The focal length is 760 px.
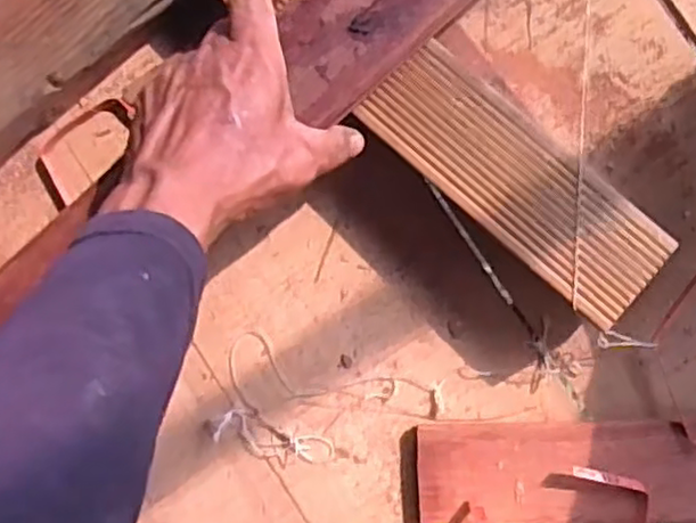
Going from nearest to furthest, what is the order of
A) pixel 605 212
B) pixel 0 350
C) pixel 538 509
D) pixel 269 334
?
pixel 0 350
pixel 605 212
pixel 538 509
pixel 269 334

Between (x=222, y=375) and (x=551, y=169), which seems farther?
(x=222, y=375)

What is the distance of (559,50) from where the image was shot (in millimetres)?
487

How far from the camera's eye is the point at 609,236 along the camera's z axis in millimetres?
424

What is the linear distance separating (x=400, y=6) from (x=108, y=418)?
264 mm

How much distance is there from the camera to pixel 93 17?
1.690 ft

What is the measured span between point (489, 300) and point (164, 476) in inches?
9.83

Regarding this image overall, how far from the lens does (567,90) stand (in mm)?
486

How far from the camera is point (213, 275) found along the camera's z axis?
532 mm

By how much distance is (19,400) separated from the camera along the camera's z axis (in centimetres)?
27.9

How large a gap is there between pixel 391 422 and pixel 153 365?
232 millimetres

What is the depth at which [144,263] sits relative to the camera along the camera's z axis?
0.331 meters

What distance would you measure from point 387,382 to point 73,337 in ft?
0.831

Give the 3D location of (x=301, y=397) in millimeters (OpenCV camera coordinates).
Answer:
(-30, 90, 524)

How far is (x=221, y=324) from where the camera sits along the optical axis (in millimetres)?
536

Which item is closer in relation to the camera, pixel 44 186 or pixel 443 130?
pixel 443 130

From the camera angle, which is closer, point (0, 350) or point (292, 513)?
point (0, 350)

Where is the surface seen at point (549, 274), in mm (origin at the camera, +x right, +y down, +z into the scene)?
(117, 7, 432)

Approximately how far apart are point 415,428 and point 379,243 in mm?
125

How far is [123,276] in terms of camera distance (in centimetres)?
32.5

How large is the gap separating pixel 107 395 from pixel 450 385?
0.262 m

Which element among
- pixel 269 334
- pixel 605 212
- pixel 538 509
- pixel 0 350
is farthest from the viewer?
pixel 269 334

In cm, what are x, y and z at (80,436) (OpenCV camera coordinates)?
(-9.1, 6.0, 28.1)
